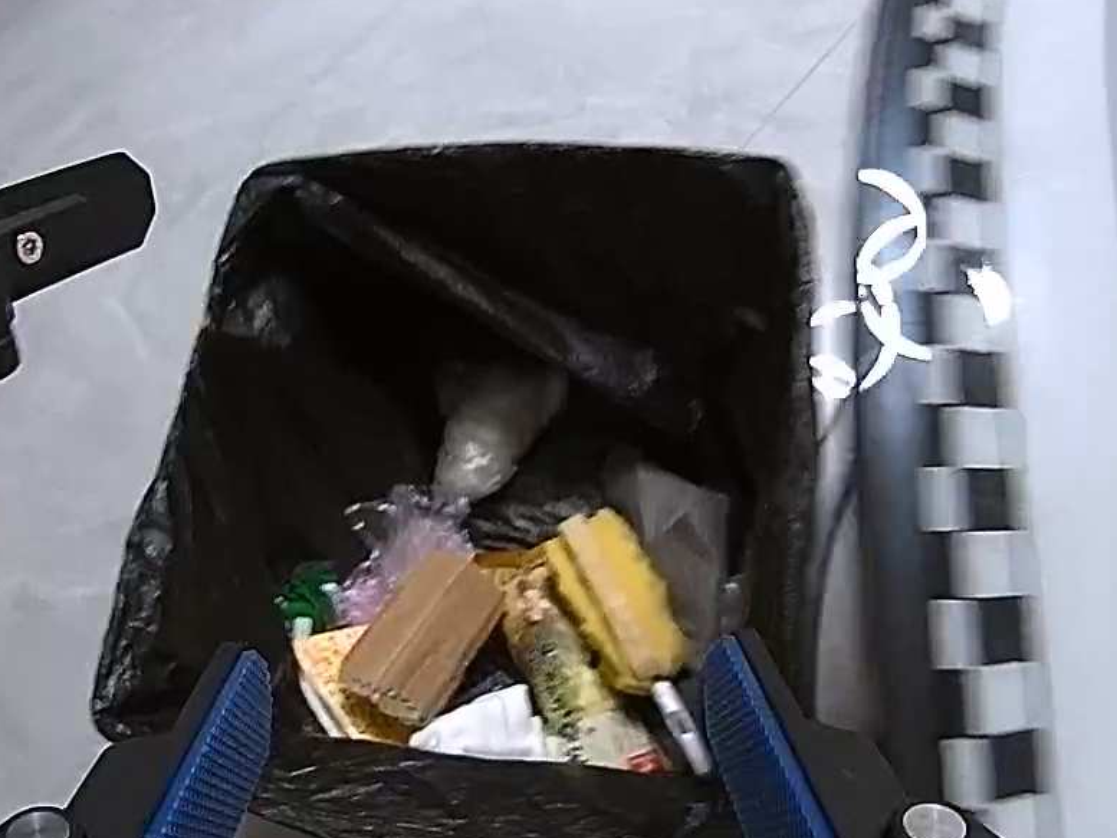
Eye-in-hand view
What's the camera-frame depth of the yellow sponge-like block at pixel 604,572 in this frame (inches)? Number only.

19.9

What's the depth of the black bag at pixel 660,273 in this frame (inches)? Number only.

19.2

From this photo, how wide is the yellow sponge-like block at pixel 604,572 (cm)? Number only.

5.4

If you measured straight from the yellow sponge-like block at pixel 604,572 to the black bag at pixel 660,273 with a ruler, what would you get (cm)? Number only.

17.4

